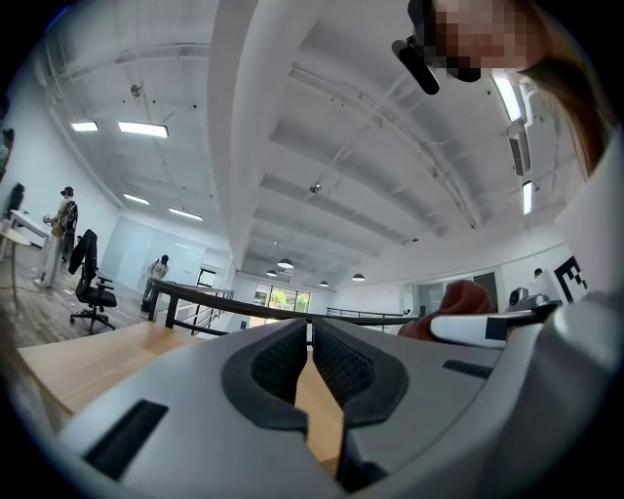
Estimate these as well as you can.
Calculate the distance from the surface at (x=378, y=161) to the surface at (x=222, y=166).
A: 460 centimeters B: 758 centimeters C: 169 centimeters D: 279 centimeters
D
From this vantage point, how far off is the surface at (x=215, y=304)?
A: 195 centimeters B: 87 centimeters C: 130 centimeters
B
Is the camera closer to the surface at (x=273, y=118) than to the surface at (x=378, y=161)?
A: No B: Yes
B
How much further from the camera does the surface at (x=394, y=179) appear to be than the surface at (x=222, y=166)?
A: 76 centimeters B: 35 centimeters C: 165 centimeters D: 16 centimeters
C
